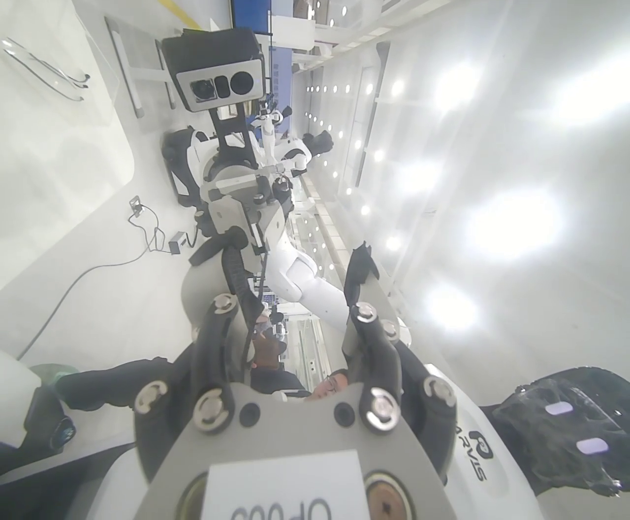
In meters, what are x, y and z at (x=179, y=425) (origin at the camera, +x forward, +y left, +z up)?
(0.067, 0.038, -0.051)

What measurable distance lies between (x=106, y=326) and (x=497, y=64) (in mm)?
5577

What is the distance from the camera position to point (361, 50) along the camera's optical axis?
5883 mm

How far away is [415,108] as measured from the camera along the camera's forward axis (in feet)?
15.13

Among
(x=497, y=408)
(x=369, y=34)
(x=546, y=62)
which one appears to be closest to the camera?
(x=497, y=408)

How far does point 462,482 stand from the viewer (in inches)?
11.14

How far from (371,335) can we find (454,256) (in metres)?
4.87

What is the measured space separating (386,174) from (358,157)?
4.542ft

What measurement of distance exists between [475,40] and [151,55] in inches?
187.31

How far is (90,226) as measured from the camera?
1.15 m

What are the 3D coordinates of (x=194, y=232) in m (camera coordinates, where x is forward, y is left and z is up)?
(2.605, 1.293, 0.304)

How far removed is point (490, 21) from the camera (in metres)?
3.33

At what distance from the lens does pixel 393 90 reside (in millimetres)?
5118

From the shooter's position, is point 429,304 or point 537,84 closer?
point 537,84

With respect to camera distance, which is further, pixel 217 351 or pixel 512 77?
pixel 512 77

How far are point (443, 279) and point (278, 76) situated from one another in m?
6.30

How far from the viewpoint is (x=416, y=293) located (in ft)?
16.16

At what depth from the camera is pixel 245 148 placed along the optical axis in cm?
24.8

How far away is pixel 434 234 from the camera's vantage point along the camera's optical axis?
442.7cm

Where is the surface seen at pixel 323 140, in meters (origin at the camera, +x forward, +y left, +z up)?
(2.203, -0.203, 1.182)

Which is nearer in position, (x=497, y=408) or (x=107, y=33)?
(x=497, y=408)

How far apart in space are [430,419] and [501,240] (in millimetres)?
4495

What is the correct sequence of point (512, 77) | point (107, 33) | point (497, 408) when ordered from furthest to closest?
point (512, 77), point (107, 33), point (497, 408)
